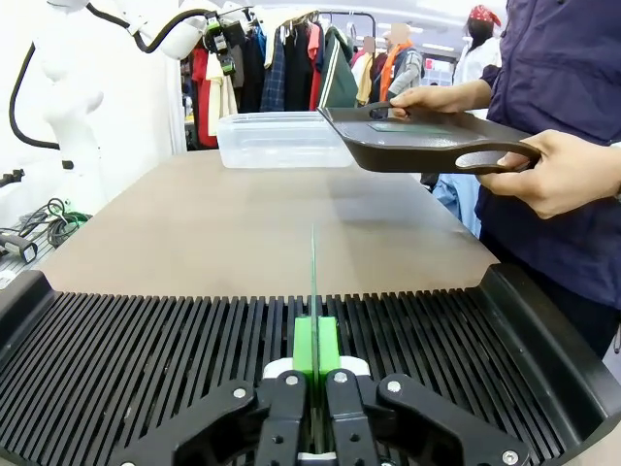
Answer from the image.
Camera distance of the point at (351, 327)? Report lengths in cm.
26.8

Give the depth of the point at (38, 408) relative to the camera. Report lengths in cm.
16.6

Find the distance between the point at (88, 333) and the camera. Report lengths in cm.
24.5

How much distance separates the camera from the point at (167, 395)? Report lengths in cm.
19.9

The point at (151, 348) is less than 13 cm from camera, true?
no

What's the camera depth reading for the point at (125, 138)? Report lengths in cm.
168.7

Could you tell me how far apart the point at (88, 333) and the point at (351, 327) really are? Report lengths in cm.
22.0

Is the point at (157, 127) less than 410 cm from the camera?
yes

